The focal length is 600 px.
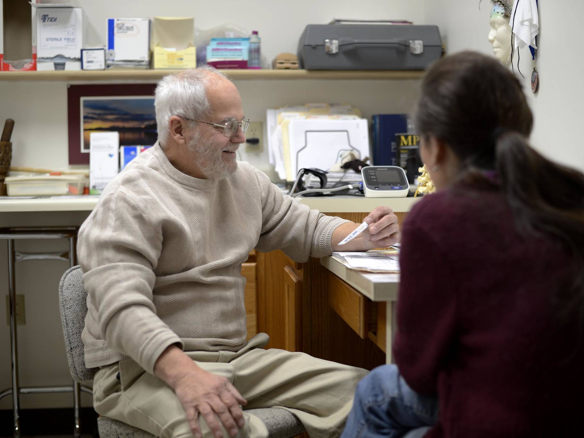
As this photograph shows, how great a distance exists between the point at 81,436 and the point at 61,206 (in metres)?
0.97

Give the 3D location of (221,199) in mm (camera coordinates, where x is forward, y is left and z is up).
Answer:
(1449, 170, 47)

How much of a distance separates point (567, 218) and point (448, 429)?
283mm

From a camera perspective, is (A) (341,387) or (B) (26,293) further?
(B) (26,293)

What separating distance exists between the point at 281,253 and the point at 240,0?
1299 millimetres

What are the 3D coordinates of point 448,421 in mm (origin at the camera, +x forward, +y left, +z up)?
(714, -187, -241)

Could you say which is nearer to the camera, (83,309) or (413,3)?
(83,309)

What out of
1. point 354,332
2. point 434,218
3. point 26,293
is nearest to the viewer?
point 434,218

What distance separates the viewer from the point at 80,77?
8.44 ft

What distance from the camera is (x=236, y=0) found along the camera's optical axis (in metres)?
2.71

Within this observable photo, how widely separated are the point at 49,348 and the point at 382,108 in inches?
72.7

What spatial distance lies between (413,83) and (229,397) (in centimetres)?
209

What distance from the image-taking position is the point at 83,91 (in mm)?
2683

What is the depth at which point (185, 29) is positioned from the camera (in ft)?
8.36

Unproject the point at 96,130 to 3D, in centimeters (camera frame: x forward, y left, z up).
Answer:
(268, 87, 39)

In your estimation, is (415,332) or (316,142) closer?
(415,332)

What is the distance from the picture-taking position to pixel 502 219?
68 cm

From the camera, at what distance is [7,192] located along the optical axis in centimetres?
255

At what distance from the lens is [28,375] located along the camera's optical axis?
267cm

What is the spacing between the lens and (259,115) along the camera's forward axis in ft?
9.02

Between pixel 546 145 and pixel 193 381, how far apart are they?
4.24 ft

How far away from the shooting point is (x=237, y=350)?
1.34m

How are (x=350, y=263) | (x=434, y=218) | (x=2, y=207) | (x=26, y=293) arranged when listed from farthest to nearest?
(x=26, y=293)
(x=2, y=207)
(x=350, y=263)
(x=434, y=218)
